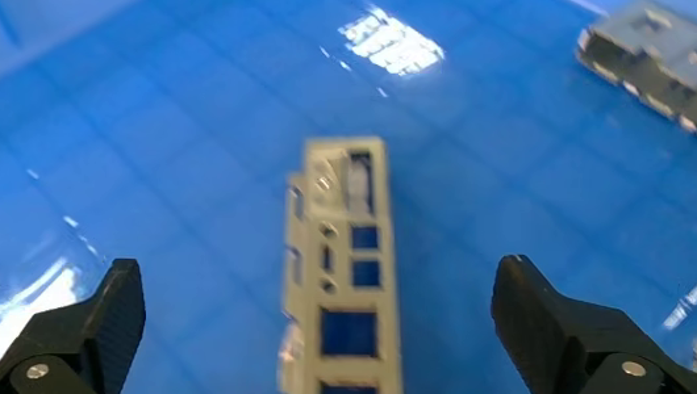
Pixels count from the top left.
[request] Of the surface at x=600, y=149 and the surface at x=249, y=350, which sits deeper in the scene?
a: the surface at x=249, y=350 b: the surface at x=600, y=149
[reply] b: the surface at x=600, y=149
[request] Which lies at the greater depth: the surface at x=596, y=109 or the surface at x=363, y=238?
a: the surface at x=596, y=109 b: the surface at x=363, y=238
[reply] a: the surface at x=596, y=109
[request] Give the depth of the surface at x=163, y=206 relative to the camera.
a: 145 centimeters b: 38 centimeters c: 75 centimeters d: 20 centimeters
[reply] d: 20 centimeters
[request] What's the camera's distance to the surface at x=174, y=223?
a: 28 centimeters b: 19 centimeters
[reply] b: 19 centimeters
